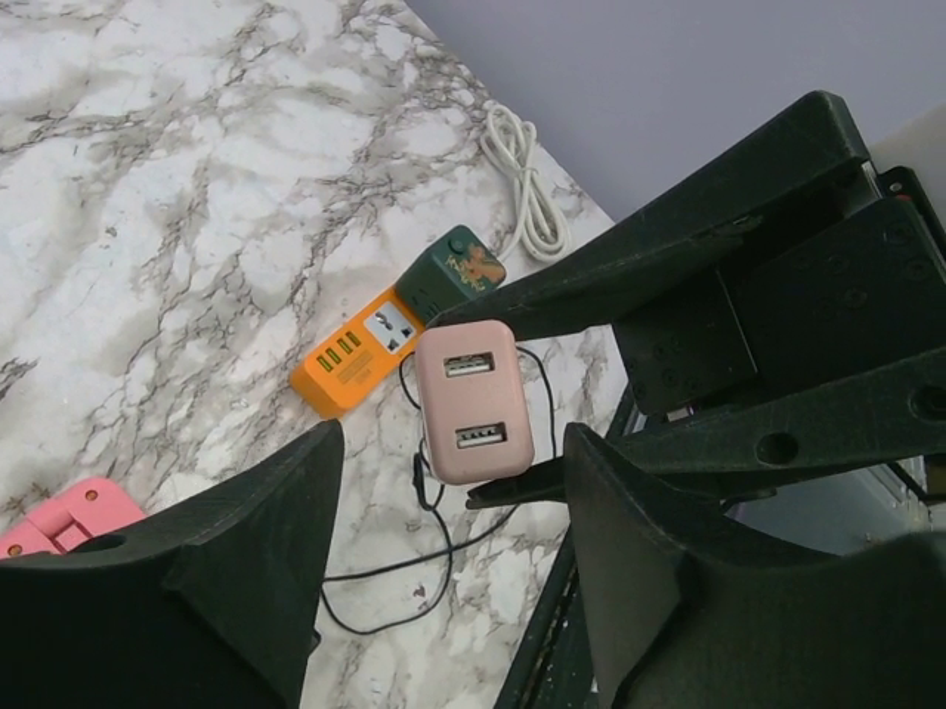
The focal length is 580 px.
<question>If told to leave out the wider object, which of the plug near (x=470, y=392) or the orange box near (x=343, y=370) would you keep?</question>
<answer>the plug</answer>
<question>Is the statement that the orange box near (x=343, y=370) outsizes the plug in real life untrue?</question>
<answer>no</answer>
